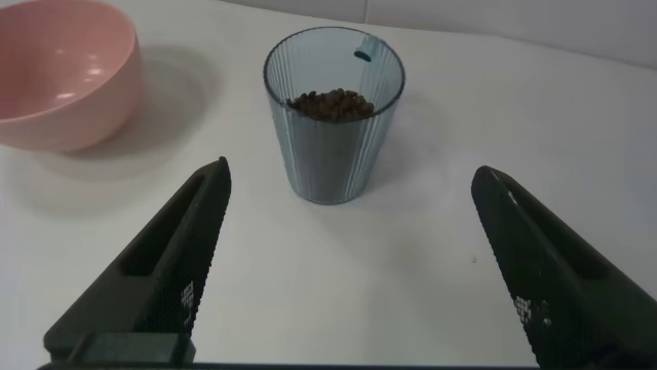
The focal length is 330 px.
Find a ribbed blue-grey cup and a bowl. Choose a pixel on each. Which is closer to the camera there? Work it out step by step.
Ribbed blue-grey cup: at (330, 58), depth ~ 23.4 cm
Bowl: at (72, 80), depth ~ 31.7 cm
Compare the depths: 23.4 < 31.7
Answer: ribbed blue-grey cup
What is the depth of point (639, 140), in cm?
32.6
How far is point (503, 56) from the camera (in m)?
0.384
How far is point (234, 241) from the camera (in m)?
0.253
